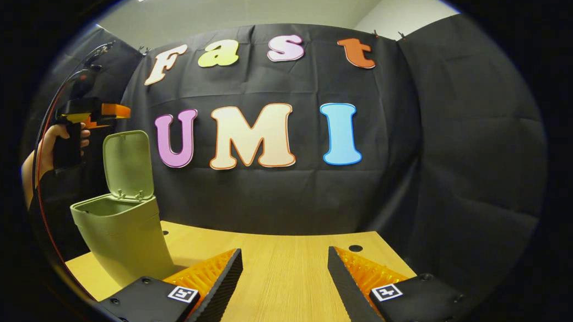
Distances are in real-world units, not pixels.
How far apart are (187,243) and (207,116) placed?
647 mm

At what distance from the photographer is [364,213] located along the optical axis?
2.385ft

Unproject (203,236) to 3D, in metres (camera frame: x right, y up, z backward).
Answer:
(-0.365, -0.368, -0.631)

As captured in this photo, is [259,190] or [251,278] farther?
[259,190]

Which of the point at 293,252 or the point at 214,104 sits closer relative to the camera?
the point at 293,252

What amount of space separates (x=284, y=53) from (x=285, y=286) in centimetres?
111.0

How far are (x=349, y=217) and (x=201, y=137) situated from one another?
803 mm

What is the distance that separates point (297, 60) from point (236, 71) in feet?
1.026

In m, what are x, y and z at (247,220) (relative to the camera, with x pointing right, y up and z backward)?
(-0.177, -0.305, -0.735)

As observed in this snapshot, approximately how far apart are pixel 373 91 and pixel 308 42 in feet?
1.527

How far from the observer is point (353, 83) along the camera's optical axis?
2.370 ft

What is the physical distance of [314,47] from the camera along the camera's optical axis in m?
0.741

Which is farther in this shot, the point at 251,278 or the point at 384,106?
the point at 384,106

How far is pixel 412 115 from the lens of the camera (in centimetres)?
70.0

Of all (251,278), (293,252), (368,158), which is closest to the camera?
(251,278)

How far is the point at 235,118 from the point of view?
74.0 cm

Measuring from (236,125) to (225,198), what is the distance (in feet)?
1.231

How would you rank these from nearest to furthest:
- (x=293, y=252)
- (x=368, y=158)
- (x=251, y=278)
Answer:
(x=251, y=278) < (x=293, y=252) < (x=368, y=158)

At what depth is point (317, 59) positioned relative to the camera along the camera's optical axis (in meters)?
0.738

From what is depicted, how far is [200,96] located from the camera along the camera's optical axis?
75.5cm

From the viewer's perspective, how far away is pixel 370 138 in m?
0.708

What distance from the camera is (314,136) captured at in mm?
725

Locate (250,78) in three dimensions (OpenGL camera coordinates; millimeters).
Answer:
(-174, 460, -753)
